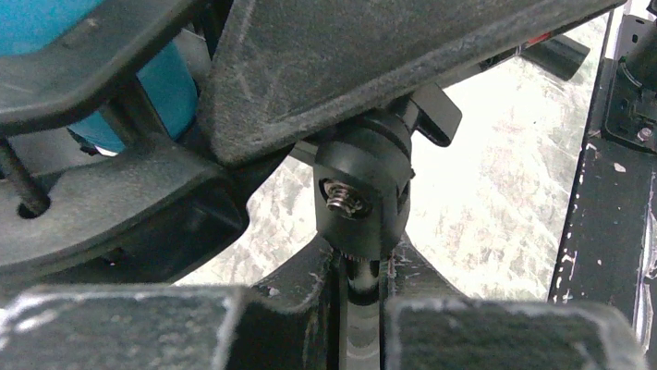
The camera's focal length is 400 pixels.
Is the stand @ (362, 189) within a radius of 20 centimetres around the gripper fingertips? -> yes
